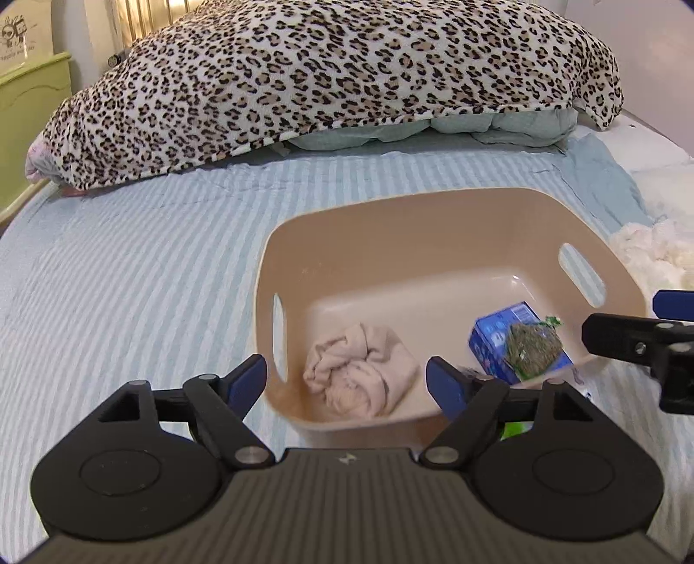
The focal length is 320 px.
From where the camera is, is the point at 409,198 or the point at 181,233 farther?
the point at 181,233

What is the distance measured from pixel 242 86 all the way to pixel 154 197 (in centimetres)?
27.7

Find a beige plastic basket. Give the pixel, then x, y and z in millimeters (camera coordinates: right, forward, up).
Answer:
(390, 217), at (41, 307, 63)

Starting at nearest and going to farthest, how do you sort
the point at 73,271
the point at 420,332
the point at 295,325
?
the point at 295,325 < the point at 420,332 < the point at 73,271

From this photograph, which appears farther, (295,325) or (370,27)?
(370,27)

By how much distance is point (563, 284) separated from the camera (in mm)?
291

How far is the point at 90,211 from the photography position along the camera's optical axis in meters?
0.553

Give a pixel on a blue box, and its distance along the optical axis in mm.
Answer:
(490, 342), 265 mm

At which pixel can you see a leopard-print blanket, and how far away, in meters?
(325,78), 0.490 meters

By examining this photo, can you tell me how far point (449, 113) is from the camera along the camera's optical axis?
1.781 feet

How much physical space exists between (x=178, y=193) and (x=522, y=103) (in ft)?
2.311

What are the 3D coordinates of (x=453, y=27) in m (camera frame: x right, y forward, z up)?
(0.194, 0.436, 0.469)

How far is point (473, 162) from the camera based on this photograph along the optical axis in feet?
1.827

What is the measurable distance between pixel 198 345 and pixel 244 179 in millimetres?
342

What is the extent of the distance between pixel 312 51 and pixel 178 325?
489mm

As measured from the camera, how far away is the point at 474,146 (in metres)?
0.621

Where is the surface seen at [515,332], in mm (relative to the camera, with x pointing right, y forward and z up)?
(142, 248, -42)

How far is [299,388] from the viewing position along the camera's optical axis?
259mm

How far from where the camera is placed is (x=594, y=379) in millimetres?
251

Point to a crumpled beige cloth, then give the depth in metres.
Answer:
[360, 373], 0.247 metres

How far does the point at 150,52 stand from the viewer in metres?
0.495
